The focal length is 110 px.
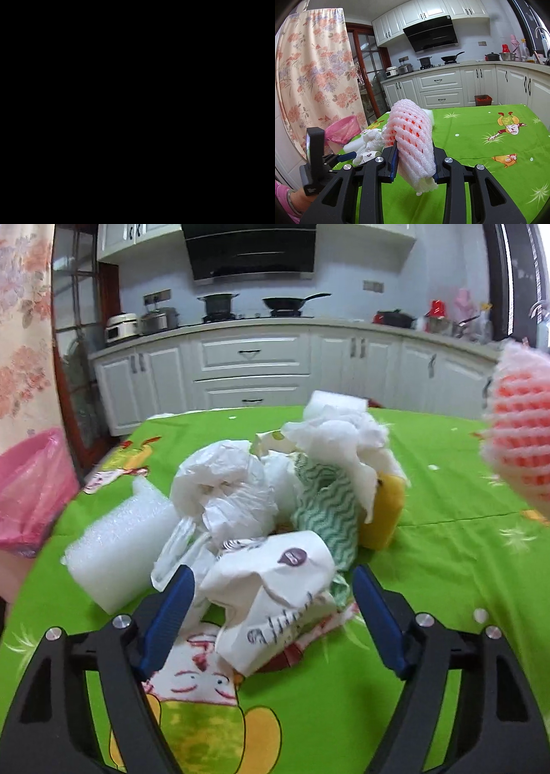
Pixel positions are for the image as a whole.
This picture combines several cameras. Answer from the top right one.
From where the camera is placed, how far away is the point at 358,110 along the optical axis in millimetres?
797

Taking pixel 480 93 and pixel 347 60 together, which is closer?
pixel 347 60

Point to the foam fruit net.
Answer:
[412,138]

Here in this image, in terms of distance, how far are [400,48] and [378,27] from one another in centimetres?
75.7

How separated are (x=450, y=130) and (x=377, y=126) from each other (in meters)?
0.346

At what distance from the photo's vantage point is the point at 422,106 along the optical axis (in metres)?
1.931

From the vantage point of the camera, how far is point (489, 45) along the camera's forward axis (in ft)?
4.309

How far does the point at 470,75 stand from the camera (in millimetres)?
1336

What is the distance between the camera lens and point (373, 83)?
2.127 m

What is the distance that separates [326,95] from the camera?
0.522 metres

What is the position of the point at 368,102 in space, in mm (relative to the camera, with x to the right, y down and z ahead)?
(-931, -234, 2087)

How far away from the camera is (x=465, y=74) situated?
4.466ft

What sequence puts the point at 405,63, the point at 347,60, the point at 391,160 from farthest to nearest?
the point at 405,63 > the point at 347,60 > the point at 391,160

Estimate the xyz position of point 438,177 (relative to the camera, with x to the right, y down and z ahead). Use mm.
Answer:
(18, 44, 63)

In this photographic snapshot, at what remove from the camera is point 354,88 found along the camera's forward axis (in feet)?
2.477

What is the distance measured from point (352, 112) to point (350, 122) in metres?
0.353

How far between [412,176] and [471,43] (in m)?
2.267

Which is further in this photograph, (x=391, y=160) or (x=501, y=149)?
(x=501, y=149)
